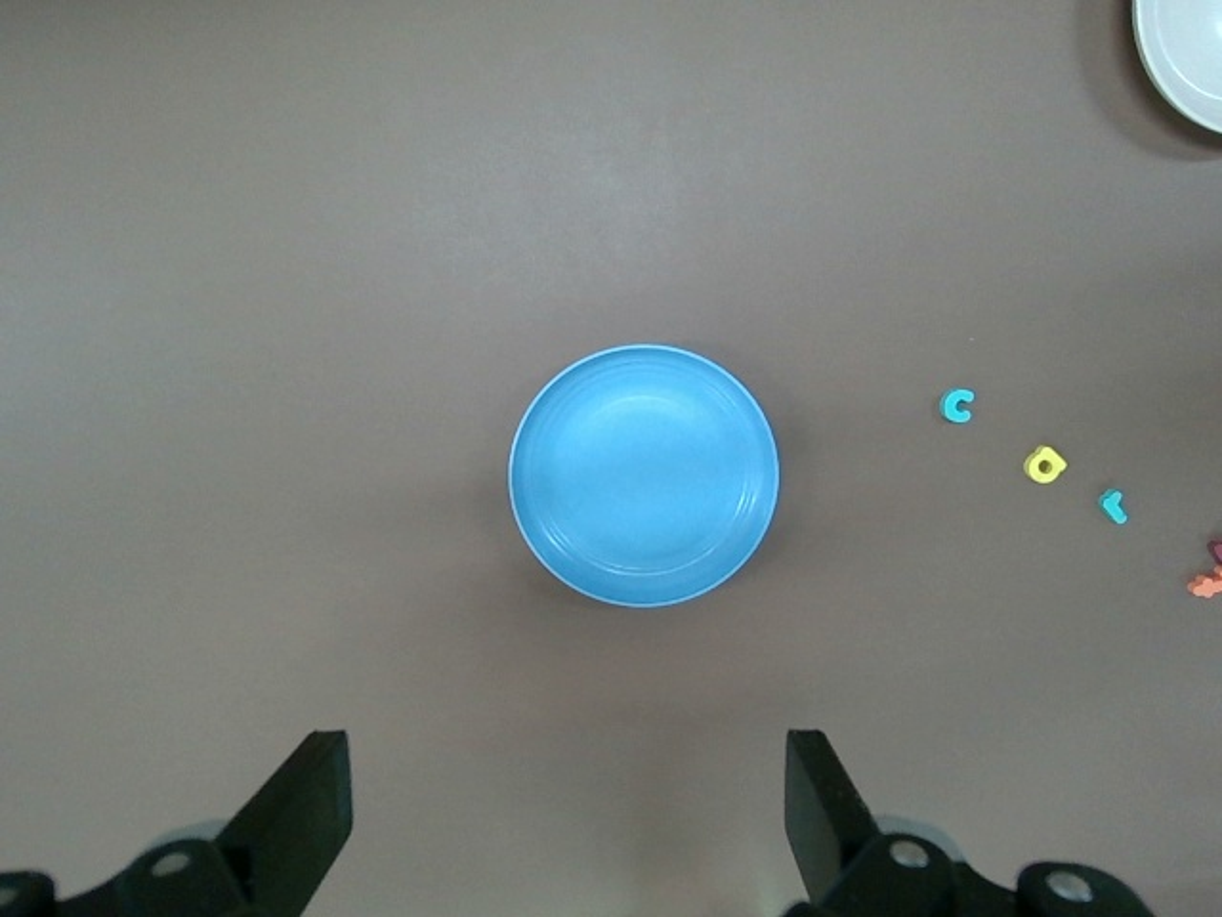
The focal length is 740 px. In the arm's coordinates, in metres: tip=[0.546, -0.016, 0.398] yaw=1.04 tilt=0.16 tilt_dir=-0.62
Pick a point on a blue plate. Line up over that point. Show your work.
Blue plate: pixel (642, 459)
Going straight down, the gripper lands at: (609, 421)
Offset right in the picture ≈ 0.024 m
Offset up in the picture ≈ -0.029 m
Picture right, in the arm's axes = (cos(yaw), sin(yaw)) = (cos(1.04), sin(1.04)) = (0.506, 0.862)
Picture up, in the arm's axes = (-sin(yaw), cos(yaw)) = (-0.862, 0.506)
Move = offset right × picture right + offset up × picture up = 0.024 × (0.506, 0.862) + (-0.029) × (-0.862, 0.506) = (0.037, 0.006) m
Target = tip + move = (0.546, -0.016) + (0.037, 0.006) = (0.583, -0.010) m
Distance to move = √(0.037² + 0.006²) = 0.037 m
Lined up before moving (within 0.02 m)? 0.037 ≥ 0.02, so no
